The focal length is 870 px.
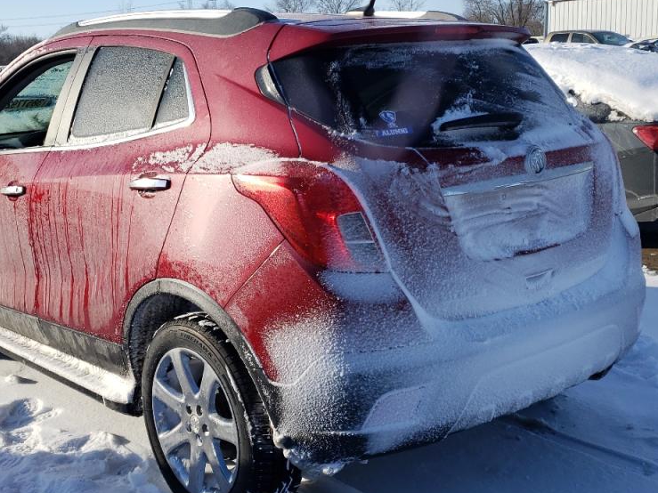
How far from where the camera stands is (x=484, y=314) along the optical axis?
2.70 meters

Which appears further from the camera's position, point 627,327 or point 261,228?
point 627,327

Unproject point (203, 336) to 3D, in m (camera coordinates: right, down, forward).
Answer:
(-0.41, 0.29, 2.79)

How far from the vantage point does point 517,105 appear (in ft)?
10.2

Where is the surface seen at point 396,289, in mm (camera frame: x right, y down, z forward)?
(198, 127, 2539)

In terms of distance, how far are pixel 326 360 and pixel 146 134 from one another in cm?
121

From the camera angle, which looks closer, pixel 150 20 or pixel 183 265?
pixel 183 265

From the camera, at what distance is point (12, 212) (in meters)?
3.87

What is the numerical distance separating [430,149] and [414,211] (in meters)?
0.23

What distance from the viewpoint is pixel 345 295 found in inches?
98.0

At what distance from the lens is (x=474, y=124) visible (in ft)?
9.40

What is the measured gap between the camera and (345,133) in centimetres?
266

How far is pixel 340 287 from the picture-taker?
98.2 inches

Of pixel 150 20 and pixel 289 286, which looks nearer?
pixel 289 286

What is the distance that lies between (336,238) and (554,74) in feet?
16.5

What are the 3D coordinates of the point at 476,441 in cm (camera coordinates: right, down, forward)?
(61, 81, 358)

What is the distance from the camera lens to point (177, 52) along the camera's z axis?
3.18 meters

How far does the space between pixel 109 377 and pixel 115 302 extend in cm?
37

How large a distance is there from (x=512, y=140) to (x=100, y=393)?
184 cm

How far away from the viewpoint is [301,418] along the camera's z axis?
8.38 ft

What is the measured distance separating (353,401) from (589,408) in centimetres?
181
